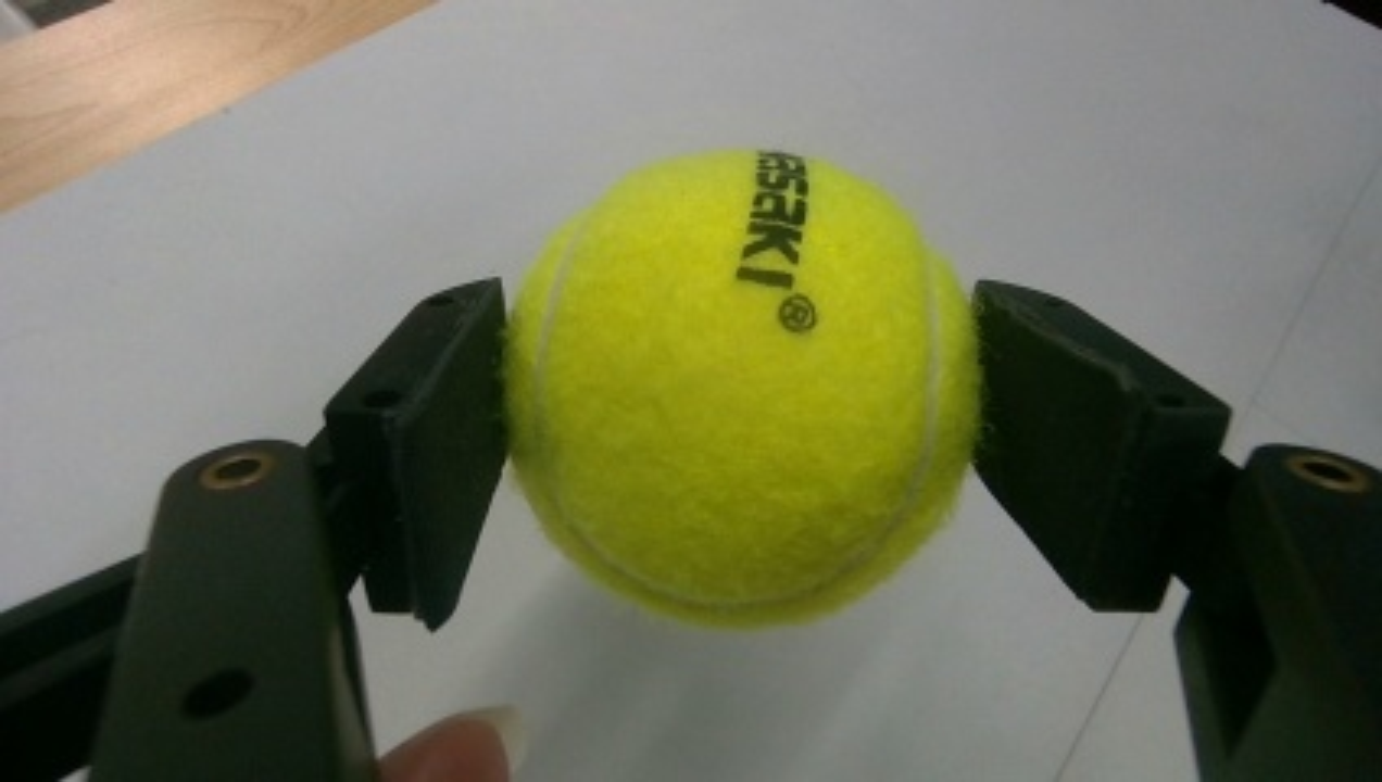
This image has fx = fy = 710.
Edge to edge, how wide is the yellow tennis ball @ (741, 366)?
around 0.066m
